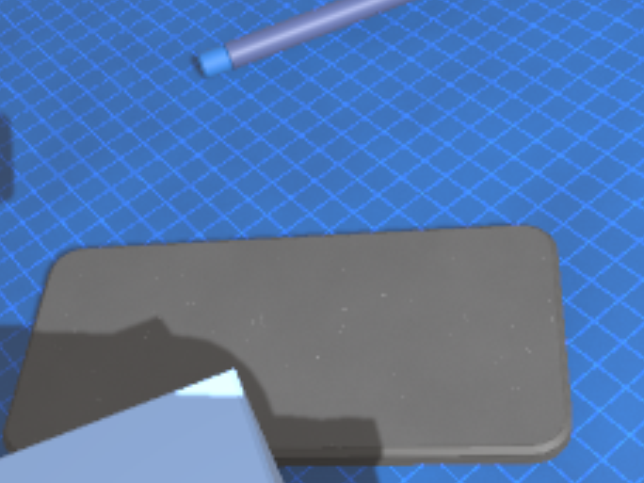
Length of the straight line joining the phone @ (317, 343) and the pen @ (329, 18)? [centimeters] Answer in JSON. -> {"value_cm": 14.0}
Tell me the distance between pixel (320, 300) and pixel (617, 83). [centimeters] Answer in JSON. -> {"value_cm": 12.6}
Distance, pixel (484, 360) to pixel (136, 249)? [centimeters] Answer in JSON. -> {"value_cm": 11.2}
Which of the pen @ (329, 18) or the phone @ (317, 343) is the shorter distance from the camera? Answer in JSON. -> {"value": "phone"}
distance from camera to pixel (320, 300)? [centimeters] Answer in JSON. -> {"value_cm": 28.3}
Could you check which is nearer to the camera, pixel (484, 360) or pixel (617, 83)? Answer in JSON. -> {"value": "pixel (484, 360)"}
